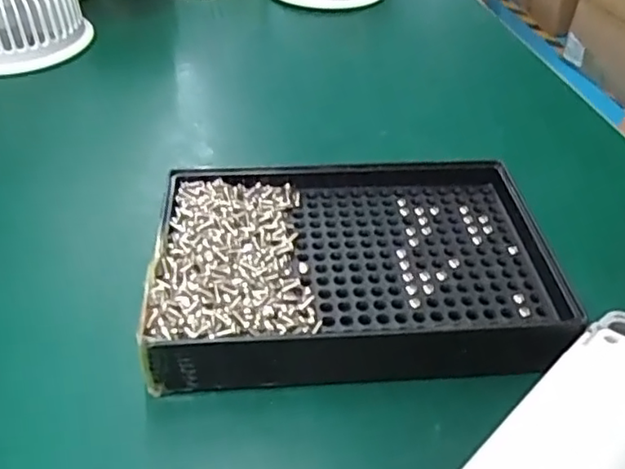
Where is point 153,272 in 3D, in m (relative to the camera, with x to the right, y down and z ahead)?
(-0.052, 0.013, 0.209)

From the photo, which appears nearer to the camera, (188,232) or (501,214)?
(188,232)

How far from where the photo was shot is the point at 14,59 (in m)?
0.35

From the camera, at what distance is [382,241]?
236 millimetres

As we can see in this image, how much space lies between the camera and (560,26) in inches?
79.61

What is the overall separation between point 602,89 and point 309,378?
179.3cm

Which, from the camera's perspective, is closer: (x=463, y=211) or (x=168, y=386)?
(x=168, y=386)

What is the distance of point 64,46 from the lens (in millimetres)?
360

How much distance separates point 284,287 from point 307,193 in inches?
2.17

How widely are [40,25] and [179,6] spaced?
0.356ft

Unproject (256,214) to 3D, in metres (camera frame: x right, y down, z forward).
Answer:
(-0.021, -0.008, 0.241)

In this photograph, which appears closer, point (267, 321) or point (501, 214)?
point (267, 321)

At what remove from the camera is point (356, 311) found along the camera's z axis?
211 mm

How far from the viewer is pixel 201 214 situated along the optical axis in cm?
23.3

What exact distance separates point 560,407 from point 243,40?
33.9cm

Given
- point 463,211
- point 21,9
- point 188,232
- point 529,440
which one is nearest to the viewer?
point 529,440

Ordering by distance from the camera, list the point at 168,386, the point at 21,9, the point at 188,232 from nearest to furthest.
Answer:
the point at 168,386
the point at 188,232
the point at 21,9

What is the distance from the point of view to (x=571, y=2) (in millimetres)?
1974

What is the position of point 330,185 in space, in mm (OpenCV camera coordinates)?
(7, -20, 259)

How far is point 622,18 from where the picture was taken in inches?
68.42

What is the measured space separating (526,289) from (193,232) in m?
0.12

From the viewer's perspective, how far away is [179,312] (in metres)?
0.20

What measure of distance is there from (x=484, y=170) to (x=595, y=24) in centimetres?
176.7
